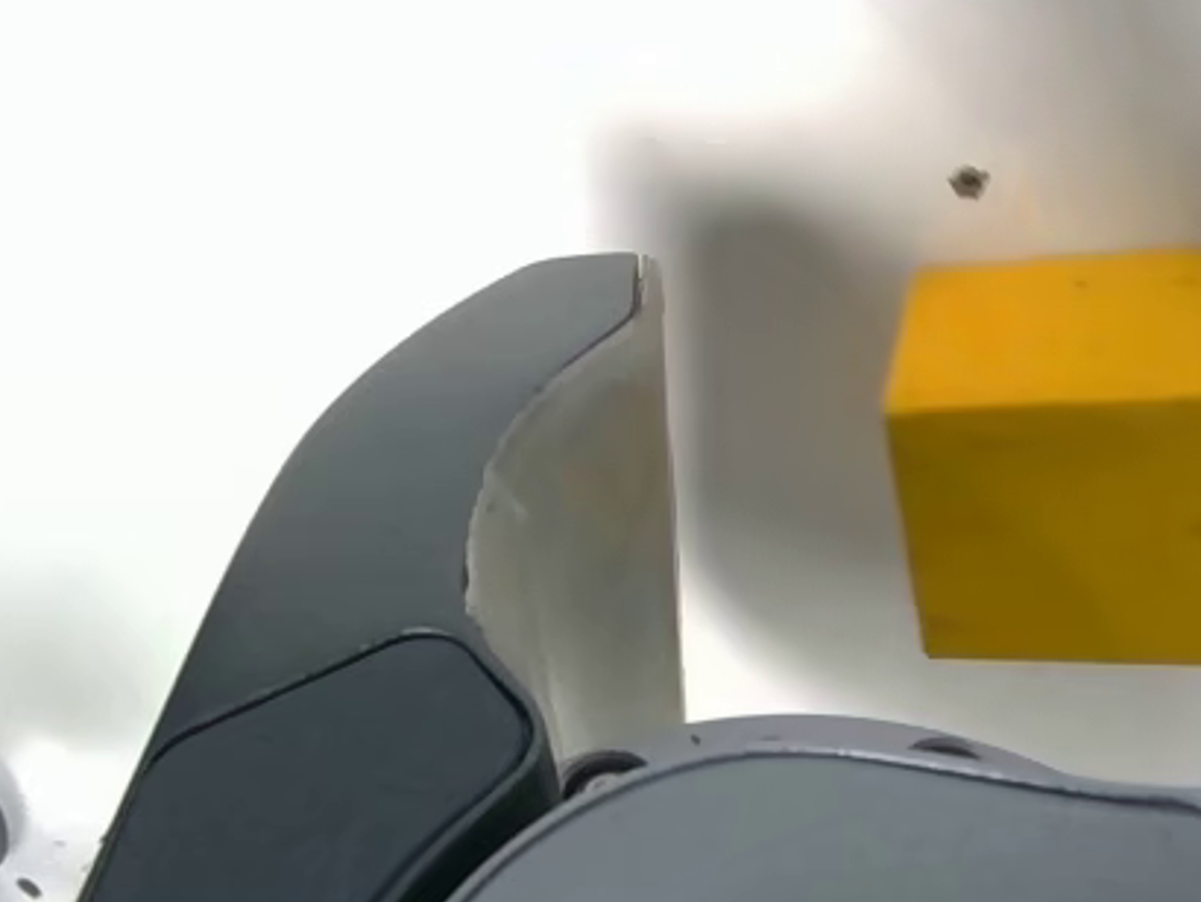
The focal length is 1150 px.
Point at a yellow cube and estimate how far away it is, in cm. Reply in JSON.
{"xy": [1070, 393], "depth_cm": 13.5}
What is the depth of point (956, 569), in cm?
14.8
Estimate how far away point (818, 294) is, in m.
0.178
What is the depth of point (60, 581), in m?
0.278
